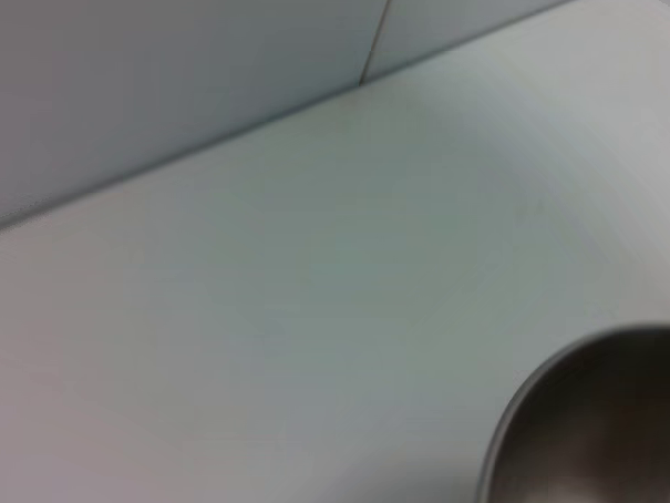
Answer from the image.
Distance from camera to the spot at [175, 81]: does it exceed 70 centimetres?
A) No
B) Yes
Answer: A
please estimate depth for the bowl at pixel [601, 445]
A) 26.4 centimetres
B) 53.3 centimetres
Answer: A
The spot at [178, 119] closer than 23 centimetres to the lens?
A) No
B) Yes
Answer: A
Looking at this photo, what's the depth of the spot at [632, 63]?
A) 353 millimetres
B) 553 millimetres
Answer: B
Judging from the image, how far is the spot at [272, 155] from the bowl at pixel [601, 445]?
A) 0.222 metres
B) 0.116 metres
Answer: A
